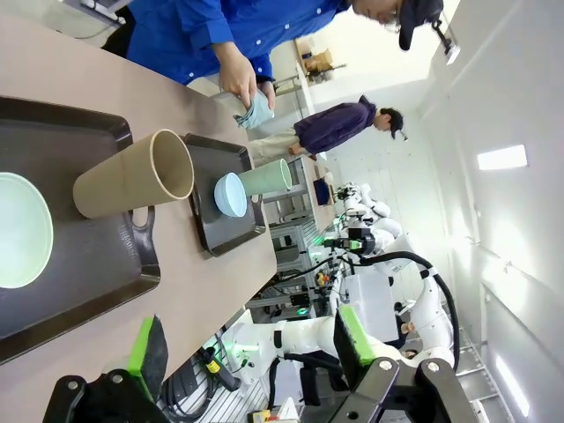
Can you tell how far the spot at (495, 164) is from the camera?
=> about 2.59 meters
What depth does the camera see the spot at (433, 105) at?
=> about 3.90 meters
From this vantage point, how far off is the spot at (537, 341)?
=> about 2.14 meters
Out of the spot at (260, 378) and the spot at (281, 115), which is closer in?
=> the spot at (260, 378)
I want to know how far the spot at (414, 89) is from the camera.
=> about 3.83 meters
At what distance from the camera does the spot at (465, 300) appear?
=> about 4.25 meters
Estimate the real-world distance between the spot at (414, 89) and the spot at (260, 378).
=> about 4.09 meters
